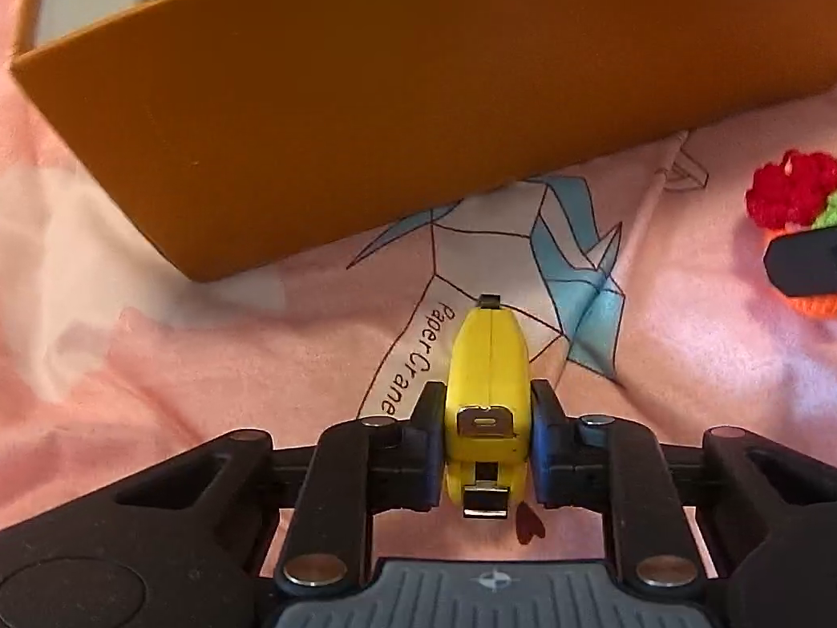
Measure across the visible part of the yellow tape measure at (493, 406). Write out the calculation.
True span ~ 1.9 cm
Opposite edges: (445, 407), (531, 406)
Apparent span = sqrt((531 - 445)**2 + (407 - 406)**2) = 86 px
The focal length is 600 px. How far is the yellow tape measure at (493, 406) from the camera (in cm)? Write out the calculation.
Distance from the camera = focal length * true span / apparent span = 600 * 1.9 / 86 = 13.3 cm
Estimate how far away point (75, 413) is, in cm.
13.8
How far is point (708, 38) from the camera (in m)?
0.174
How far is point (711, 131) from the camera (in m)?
0.227
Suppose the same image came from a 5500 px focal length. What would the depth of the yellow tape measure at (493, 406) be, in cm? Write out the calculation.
Distance from the camera = focal length * true span / apparent span = 5500 * 1.9 / 86 = 121.5 cm
